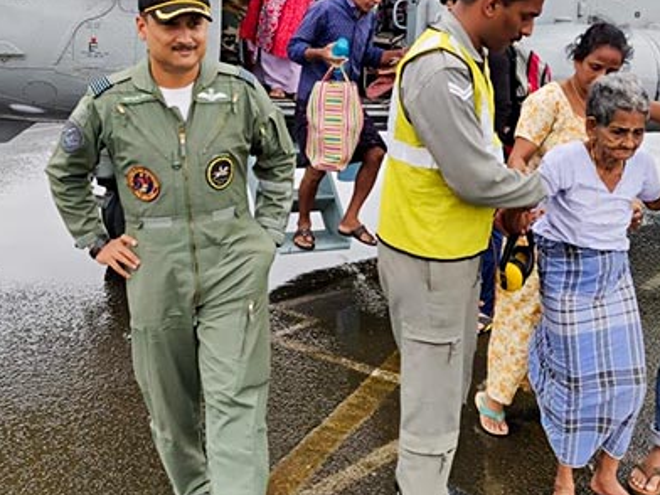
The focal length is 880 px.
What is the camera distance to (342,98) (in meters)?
4.43

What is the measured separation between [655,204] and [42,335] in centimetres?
309

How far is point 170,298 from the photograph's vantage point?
2.57 meters

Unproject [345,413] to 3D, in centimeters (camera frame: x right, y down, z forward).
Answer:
(7, 69, 369)

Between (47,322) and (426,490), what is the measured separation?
2834mm

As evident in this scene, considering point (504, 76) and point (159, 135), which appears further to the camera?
point (504, 76)

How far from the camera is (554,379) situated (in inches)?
115

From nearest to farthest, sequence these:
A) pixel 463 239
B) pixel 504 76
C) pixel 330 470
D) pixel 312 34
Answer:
1. pixel 463 239
2. pixel 330 470
3. pixel 504 76
4. pixel 312 34

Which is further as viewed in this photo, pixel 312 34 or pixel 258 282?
pixel 312 34

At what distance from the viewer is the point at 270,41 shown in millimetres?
5218

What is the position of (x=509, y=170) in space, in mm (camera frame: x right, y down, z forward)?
(489, -209, 2369)

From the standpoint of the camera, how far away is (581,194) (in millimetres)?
2806

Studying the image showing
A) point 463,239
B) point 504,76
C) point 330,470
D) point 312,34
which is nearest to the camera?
point 463,239

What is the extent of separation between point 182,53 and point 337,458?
64.7 inches

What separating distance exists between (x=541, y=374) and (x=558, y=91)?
1063 mm

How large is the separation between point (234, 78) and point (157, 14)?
1.10 feet

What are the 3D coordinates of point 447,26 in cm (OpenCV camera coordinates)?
(33, -63, 244)

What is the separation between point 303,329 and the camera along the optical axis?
4.66 metres

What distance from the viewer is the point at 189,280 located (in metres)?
2.57

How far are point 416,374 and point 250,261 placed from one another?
1.93 ft

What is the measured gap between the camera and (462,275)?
2.48 m

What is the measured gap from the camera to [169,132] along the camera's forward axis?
2.53 m

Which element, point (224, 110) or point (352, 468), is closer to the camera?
point (224, 110)
